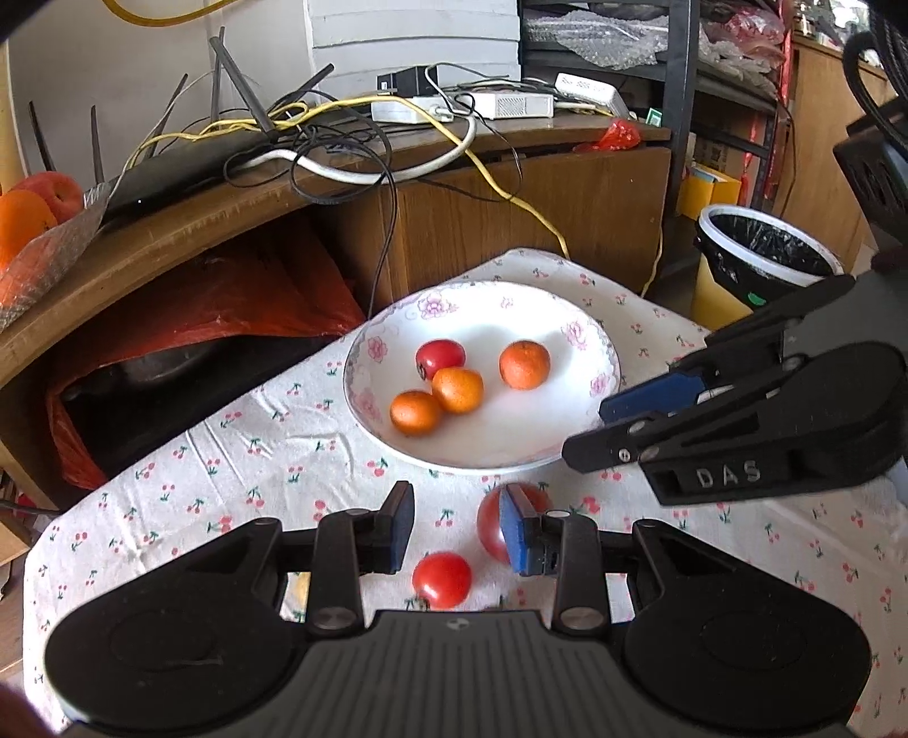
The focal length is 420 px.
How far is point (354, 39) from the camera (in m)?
0.44
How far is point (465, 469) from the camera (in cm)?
20.9
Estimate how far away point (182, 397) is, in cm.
33.1
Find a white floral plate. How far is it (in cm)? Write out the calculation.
Pixel: (518, 431)
Edge pixels: (343, 377), (619, 377)
Size in the image = 619 - 343 = 276 px
Physical size ≈ 17.4 cm
Distance = focal length × physical size / size in the image = 420 × 17.4 / 276 = 26.5 cm
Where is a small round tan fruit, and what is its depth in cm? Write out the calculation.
Pixel: (414, 413)
Edge pixels: (389, 413), (441, 413)
Size in the image = 441 - 389 = 52 px
Physical size ≈ 3.1 cm
Distance = focal length × physical size / size in the image = 420 × 3.1 / 52 = 25.0 cm
